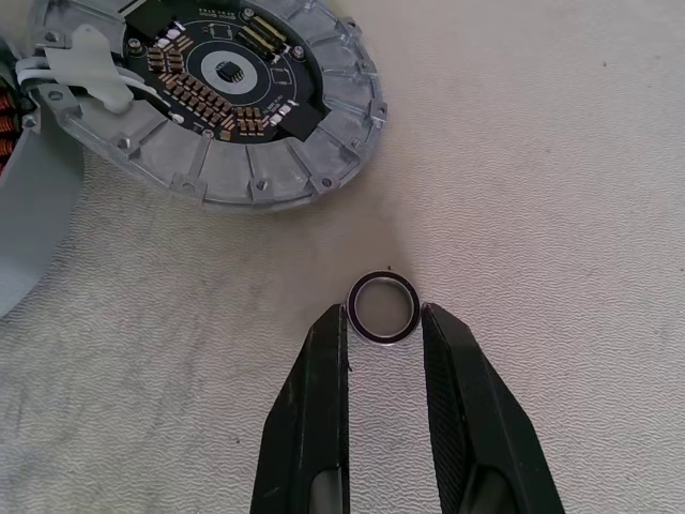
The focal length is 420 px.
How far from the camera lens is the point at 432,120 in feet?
0.445

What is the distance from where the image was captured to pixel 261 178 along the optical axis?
4.14 inches

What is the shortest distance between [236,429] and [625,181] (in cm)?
14.3

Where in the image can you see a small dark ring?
[385, 310]

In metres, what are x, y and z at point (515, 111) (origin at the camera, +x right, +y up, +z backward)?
(0.060, 0.048, -0.142)

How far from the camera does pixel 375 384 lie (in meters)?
0.108

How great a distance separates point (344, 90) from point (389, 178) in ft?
0.099

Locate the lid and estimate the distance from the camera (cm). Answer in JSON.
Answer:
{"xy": [209, 95], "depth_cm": 11.4}

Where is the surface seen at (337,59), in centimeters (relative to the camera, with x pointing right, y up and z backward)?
(0.0, 6.1, -13.1)

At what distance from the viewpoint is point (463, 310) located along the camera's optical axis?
116 millimetres

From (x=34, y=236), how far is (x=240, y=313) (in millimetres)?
50

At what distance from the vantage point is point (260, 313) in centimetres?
11.0

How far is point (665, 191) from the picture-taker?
0.140 metres

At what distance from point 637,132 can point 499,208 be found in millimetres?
66

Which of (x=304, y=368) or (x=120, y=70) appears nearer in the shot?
(x=304, y=368)

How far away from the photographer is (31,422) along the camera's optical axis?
0.095 m

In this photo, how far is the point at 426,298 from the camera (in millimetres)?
116

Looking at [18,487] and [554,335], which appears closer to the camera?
[18,487]

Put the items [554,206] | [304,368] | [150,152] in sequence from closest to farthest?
[304,368], [150,152], [554,206]
